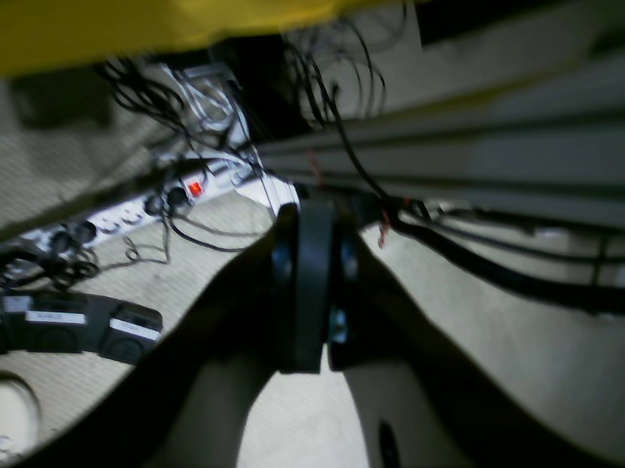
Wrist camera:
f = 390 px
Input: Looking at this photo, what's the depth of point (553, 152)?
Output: Approximately 17.4 cm.
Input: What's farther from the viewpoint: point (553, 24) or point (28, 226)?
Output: Point (553, 24) is further.
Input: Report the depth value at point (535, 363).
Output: Depth: 122.5 cm.
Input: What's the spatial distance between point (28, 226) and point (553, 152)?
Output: I get 85.3 cm.
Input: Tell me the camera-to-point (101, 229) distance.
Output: Looks like 73.4 cm.
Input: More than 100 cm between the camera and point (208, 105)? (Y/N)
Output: N
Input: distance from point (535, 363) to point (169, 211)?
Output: ~117.3 cm
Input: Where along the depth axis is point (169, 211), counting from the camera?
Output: It's 77.9 cm away.
